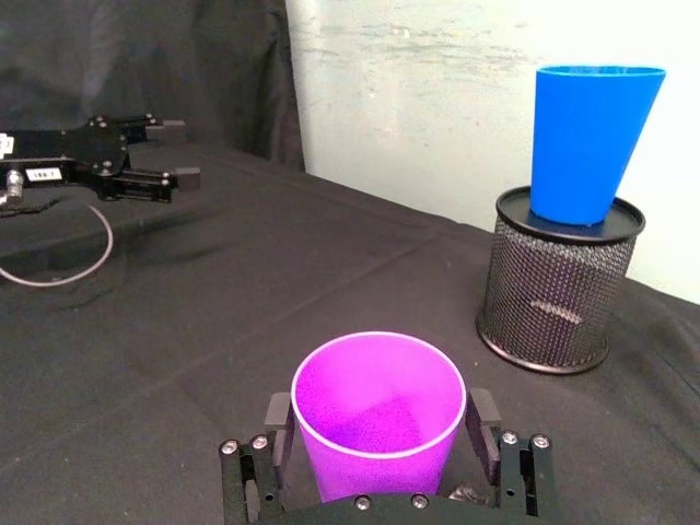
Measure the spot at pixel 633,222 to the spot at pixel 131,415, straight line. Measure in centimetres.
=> approx 31.7 cm
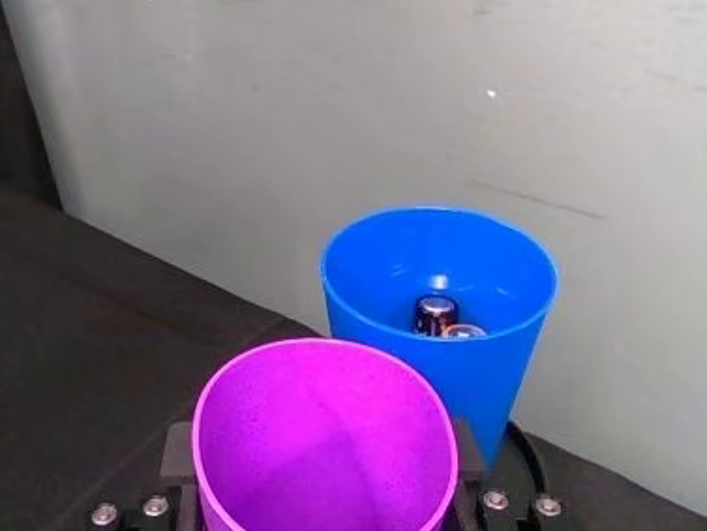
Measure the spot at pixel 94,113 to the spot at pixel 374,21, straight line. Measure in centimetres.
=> approx 46.9 cm
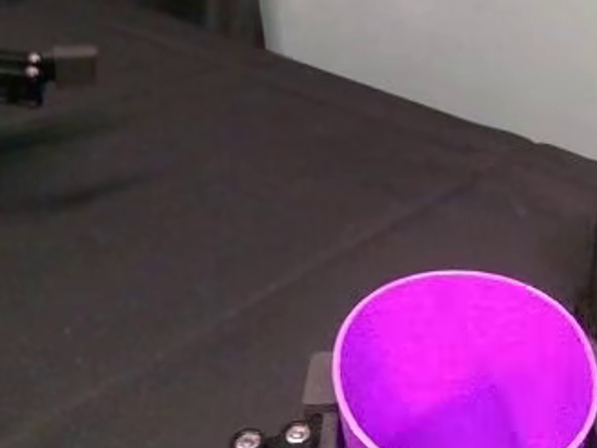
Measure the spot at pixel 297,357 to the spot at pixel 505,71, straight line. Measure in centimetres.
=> approx 60.6 cm
